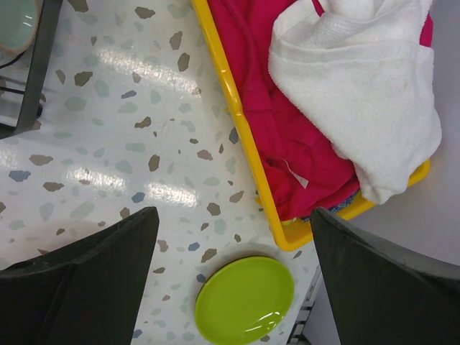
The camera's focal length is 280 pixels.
How far left or right of the fingertips is the lime green round plate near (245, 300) (centimeters)?
Answer:
Right: 1.6 cm
In this picture, the white cloth near (353, 67) is left of the gripper or right?
Answer:
Right
Checking alignment with the pale green bowl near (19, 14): does the arm go left or right?
Answer:
Left
